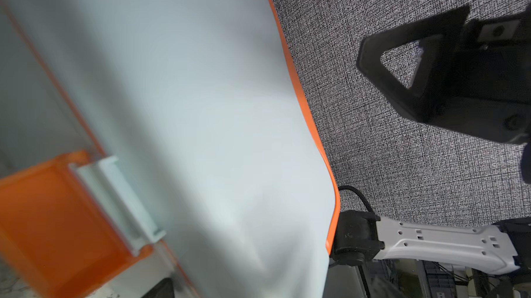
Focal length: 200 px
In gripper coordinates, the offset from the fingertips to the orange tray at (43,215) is 2.8 in to the left, 1.9 in up and 0.4 in back.
